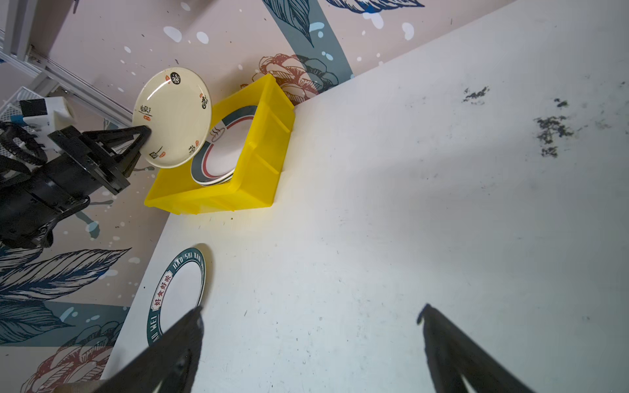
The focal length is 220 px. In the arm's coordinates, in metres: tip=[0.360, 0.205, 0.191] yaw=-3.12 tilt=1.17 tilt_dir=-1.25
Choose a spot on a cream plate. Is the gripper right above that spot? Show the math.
Cream plate: pixel (173, 104)
Going straight down, the gripper lands at: (414, 338)
Offset right in the picture ~ -0.254 m
Offset up in the picture ~ 0.312 m
Picture right, in the arm's axes = (cos(yaw), sin(yaw)) = (cos(-3.12), sin(-3.12)) = (-1.000, -0.022)
Picture up, in the arm's axes = (-sin(yaw), cos(yaw)) = (0.022, -1.000)
Move = offset right * picture right + offset up * picture up = -0.254 * (-1.000, -0.022) + 0.312 * (0.022, -1.000) = (0.261, -0.306) m
Target = tip + move = (0.360, 0.205) + (0.261, -0.306) = (0.621, -0.101) m
Length of the move = sqrt(0.261**2 + (-0.306)**2) = 0.402 m
Lined up (within 0.02 m)? 0.402 >= 0.02, so no
